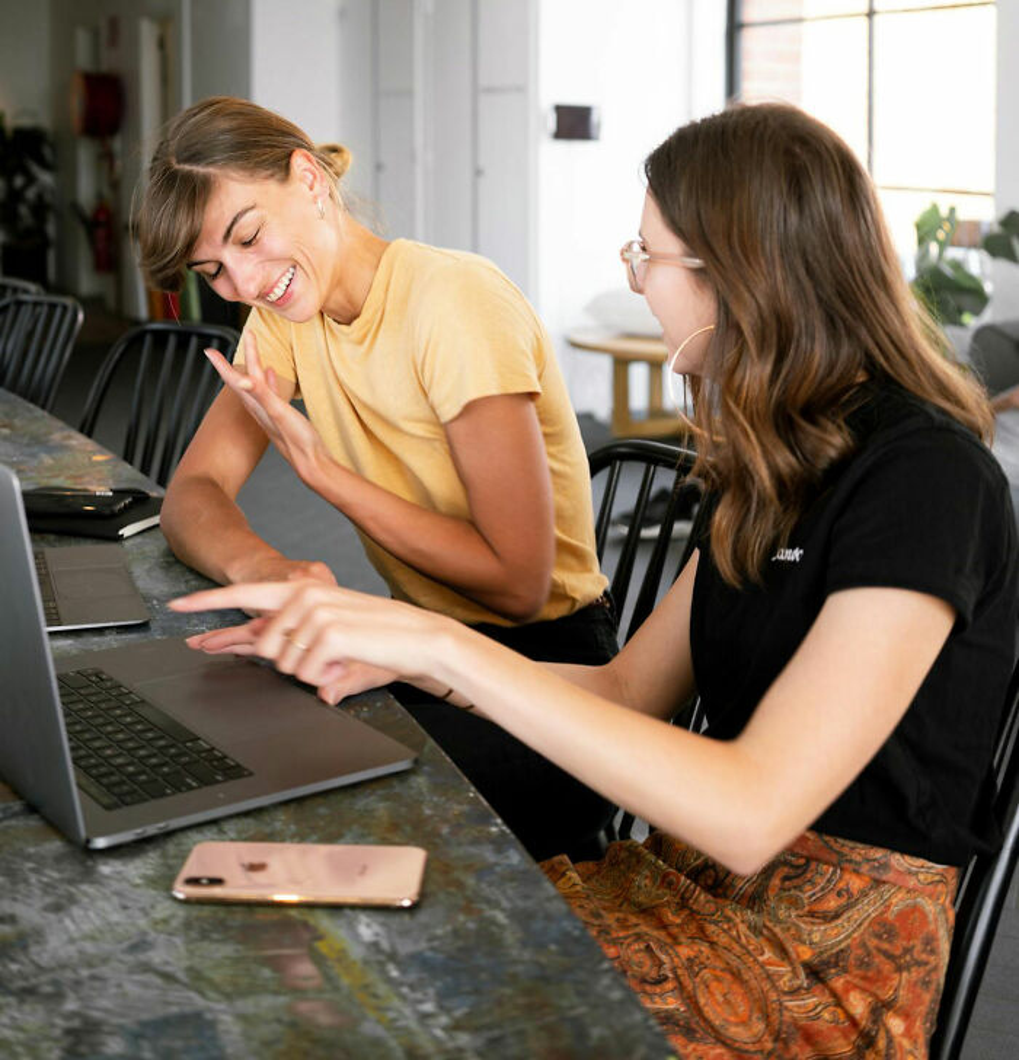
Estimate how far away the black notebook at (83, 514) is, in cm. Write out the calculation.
Edge pixels: (26, 514), (160, 514)
Actual size across the line of sight: about 17.4 cm
Size in pixels = 160 - 26 = 134 px
Focal length: about 1480 px
Distance from the camera = focal length * actual size / size in pixels = 1480 * 17.4 / 134 = 192.2 cm
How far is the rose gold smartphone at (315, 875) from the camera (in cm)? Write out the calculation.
Edge pixels: (179, 872), (424, 880)
Actual size across the line of sight: about 15.3 cm
Size in pixels = sqrt((424 - 179)^2 + (880 - 872)^2) = 245 px
Distance from the camera = focal length * actual size / size in pixels = 1480 * 15.3 / 245 = 92.4 cm
